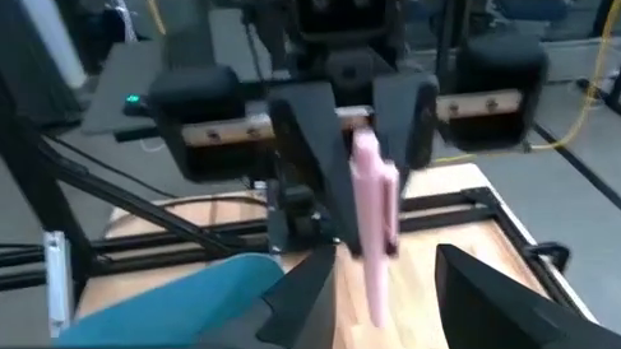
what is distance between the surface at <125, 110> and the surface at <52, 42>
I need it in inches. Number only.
103.0
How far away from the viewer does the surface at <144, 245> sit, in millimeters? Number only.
768
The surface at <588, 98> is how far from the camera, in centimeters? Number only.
301.2
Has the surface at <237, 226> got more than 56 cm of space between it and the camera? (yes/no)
Yes.
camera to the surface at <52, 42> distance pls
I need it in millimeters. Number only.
3144
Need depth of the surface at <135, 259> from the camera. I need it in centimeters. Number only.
73.8
